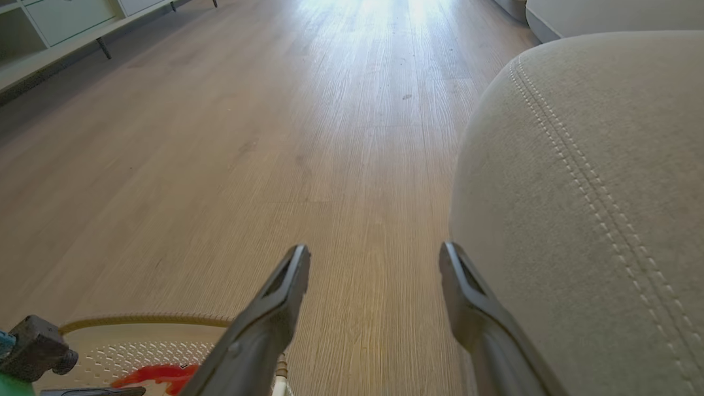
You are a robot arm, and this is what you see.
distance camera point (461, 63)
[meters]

It's 1.110 m away.

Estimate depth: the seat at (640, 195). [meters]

0.133 m or so.

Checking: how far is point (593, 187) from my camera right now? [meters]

0.153 m, roughly.

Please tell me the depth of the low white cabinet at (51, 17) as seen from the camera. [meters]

About 1.162 m.

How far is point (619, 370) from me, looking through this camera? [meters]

Around 0.111 m.

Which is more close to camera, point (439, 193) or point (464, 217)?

The closer one is point (464, 217).

